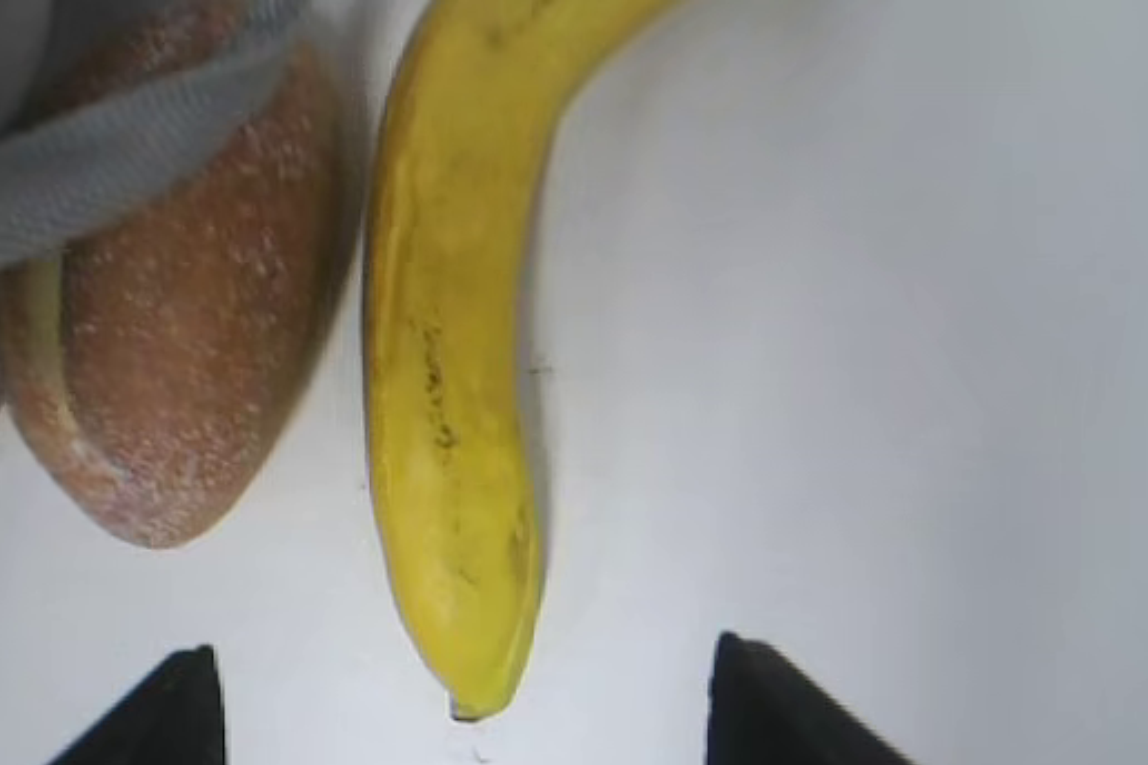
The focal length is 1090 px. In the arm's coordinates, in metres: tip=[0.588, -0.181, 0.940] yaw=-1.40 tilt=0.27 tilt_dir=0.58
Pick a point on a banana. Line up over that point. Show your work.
Banana: at (490, 78)
Spot straight below the gripper: (510, 521)
Offset right in the picture ≈ -0.004 m
Offset up in the picture ≈ 0.089 m
Picture right, in the arm's axes = (cos(yaw), sin(yaw)) = (cos(-1.40), sin(-1.40)) = (0.170, -0.985)
Picture up, in the arm's axes = (-sin(yaw), cos(yaw)) = (0.985, 0.170)
Move = offset right × picture right + offset up × picture up = -0.004 × (0.170, -0.985) + 0.089 × (0.985, 0.170) = (0.087, 0.019) m
Goal = tip + move = (0.588, -0.181) + (0.087, 0.019) = (0.675, -0.162) m
Distance to move = √(0.087² + 0.019²) = 0.089 m
Already lined up (within 0.02 m)? 0.089 ≥ 0.02, so no
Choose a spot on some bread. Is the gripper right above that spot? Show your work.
Bread: at (152, 345)
Spot straight below the gripper: (510, 521)
Offset right in the picture ≈ -0.068 m
Offset up in the picture ≈ 0.038 m
Picture right, in the arm's axes = (cos(yaw), sin(yaw)) = (cos(-1.40), sin(-1.40)) = (0.170, -0.985)
Picture up, in the arm's axes = (-sin(yaw), cos(yaw)) = (0.985, 0.170)
Move = offset right × picture right + offset up × picture up = -0.068 × (0.170, -0.985) + 0.038 × (0.985, 0.170) = (0.026, 0.073) m
Goal = tip + move = (0.588, -0.181) + (0.026, 0.073) = (0.614, -0.108) m
Distance to move = √(0.026² + 0.073²) = 0.077 m
Lined up (within 0.02 m)? 0.077 ≥ 0.02, so no
